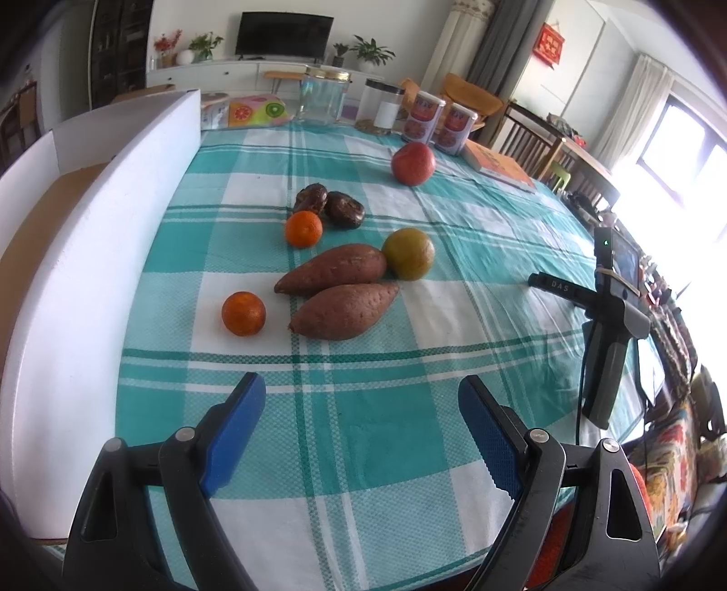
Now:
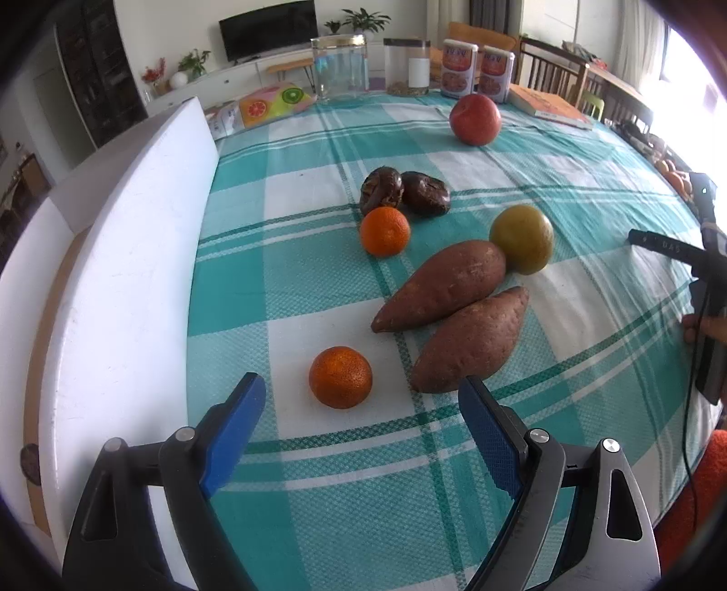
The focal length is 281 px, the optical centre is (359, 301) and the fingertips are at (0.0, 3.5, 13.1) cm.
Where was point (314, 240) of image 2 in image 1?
[252, 226]
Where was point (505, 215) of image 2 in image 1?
[396, 233]
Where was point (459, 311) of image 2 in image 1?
[336, 286]
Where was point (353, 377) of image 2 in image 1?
[250, 309]
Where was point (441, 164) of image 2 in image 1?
[369, 193]
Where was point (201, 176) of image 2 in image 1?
[182, 157]
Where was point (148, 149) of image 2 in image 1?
[154, 126]
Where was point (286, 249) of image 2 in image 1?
[231, 228]
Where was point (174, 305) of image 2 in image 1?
[137, 247]
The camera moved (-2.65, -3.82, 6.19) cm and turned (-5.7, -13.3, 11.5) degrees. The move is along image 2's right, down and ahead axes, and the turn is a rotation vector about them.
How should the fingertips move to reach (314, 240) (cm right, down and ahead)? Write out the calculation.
In image 1: (252, 226)
Lens distortion: too large to triangulate
Estimated depth ≈ 21.2 cm
Right of the camera = (x - centre x) * depth / focal length = (314 - 359) * 21.2 / 281 = -3.4 cm
Down from the camera = (y - centre y) * depth / focal length = (240 - 301) * 21.2 / 281 = -4.6 cm
Offset = (right, down, depth) - fingertips = (-3.4, -4.6, 21.2) - (0.0, 3.5, 13.1) = (-3.4, -8.1, 8.1) cm
Between the fingers? no
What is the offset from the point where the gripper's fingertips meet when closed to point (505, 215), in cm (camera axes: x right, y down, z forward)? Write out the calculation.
In image 1: (396, 233)
Lens distortion: too large to triangulate
Estimated depth ≈ 16.6 cm
Right of the camera ≈ 9.9 cm
Down from the camera ≈ -5.8 cm
Offset = (right, down, depth) - fingertips = (9.9, -5.8, 16.6) - (0.0, 3.5, 13.1) = (9.9, -9.3, 3.5) cm
Between the fingers? no
